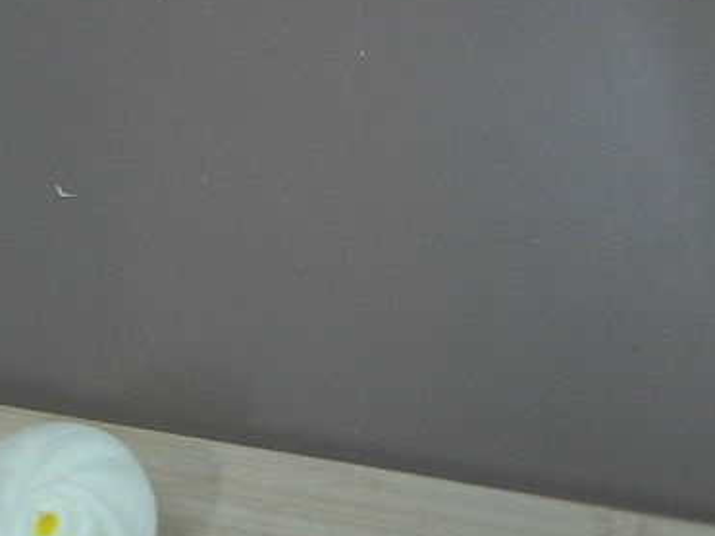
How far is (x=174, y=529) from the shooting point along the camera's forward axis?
0.926 feet

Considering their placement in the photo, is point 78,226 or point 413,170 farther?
point 413,170

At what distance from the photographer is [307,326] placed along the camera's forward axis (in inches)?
12.82

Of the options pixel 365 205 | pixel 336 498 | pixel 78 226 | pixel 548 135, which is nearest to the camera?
pixel 336 498

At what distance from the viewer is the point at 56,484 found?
0.801ft

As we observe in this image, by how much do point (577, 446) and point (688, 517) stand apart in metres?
0.045

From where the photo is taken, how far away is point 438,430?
1.060 ft

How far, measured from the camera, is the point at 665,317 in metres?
0.352

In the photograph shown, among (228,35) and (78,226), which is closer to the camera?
(78,226)

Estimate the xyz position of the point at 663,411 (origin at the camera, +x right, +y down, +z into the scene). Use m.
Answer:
(0.111, 0.052, 0.340)

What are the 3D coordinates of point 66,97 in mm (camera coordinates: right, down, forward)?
(-112, -66, 336)

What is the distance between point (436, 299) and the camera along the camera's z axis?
33.8 cm

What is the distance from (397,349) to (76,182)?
0.439ft

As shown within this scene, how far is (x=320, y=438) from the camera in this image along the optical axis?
314mm

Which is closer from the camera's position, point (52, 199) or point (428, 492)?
point (428, 492)

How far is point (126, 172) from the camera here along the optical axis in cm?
33.1

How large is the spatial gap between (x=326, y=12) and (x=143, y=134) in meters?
0.093

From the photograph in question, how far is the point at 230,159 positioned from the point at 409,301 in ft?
0.285

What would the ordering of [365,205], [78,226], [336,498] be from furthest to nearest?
[365,205] → [78,226] → [336,498]

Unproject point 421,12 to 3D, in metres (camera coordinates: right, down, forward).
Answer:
(0.027, -0.108, 0.375)

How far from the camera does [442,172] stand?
354 millimetres

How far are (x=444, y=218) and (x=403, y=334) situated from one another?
4.9 cm

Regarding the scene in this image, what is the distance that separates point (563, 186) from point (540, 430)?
9.7 centimetres
